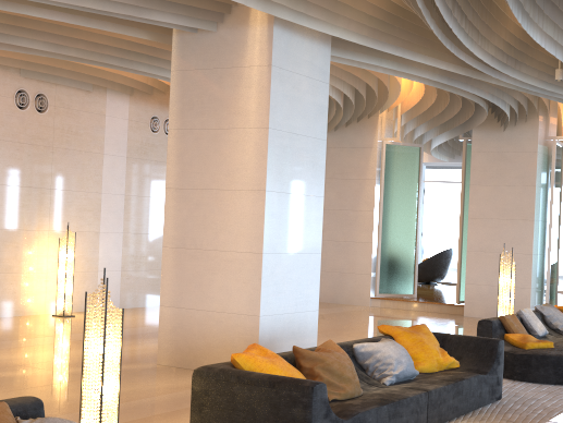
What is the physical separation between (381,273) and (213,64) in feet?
34.8

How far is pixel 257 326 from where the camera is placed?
31.5ft

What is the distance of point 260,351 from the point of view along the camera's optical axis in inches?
264

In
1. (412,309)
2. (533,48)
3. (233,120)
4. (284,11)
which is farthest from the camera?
(412,309)

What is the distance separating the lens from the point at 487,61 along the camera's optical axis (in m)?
11.2

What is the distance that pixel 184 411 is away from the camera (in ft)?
25.4

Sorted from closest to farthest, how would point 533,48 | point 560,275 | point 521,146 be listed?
point 533,48 < point 521,146 < point 560,275

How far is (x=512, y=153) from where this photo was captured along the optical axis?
1817 centimetres

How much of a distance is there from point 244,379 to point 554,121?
14275mm

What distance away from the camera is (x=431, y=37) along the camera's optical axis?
1120 cm

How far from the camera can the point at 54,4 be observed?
9019 millimetres

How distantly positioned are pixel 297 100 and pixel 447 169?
17341mm

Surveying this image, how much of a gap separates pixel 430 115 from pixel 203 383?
44.0 feet

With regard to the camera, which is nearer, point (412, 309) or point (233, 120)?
point (233, 120)

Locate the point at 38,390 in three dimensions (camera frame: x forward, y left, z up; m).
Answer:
(8.28, 2.11, -1.56)

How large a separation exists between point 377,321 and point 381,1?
7.75 m

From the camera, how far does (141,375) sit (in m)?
9.42

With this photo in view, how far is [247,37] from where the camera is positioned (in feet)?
32.1

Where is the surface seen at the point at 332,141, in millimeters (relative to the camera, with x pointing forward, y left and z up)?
(20372, -1067, 1474)

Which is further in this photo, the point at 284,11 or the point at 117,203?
the point at 117,203

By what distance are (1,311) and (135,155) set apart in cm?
391

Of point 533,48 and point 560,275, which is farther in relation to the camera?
point 560,275

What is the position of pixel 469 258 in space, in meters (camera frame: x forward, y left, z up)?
(18.50, -3.57, -0.90)
